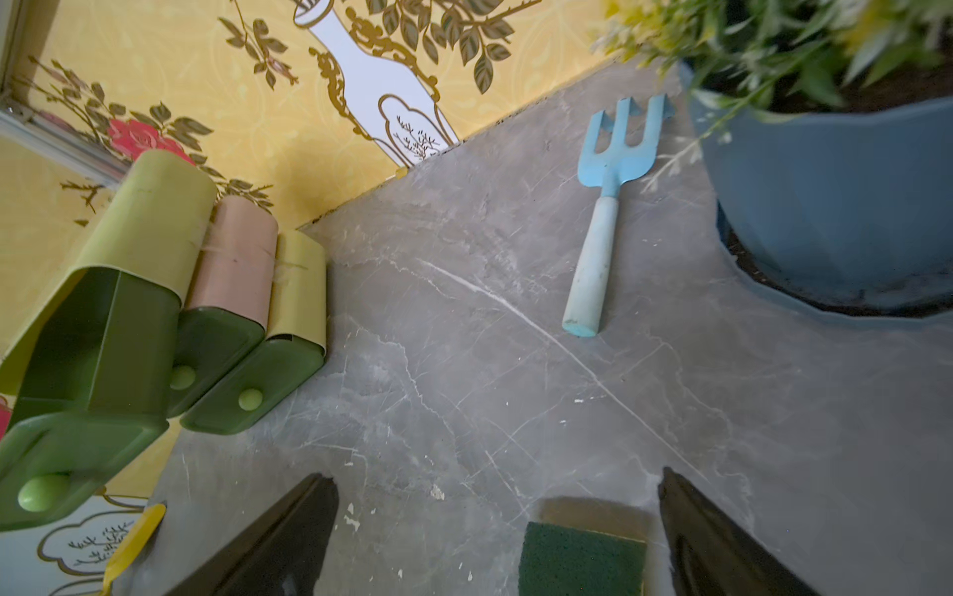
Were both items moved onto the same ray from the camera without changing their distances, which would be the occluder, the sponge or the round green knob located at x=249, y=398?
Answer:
The sponge.
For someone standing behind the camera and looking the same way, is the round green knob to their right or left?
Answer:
Left.
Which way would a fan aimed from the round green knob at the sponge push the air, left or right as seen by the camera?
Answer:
Right.
